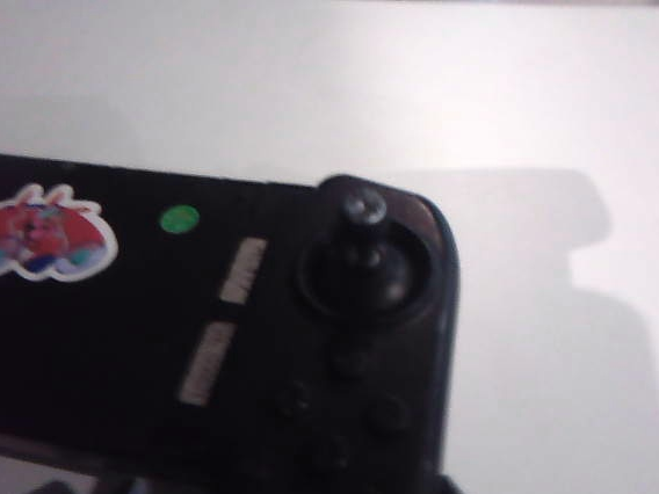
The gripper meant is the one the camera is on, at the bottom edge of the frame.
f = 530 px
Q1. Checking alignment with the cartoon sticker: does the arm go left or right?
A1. left

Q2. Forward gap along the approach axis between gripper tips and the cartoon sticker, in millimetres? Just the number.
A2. 59

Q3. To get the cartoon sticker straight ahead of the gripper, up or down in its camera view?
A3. up

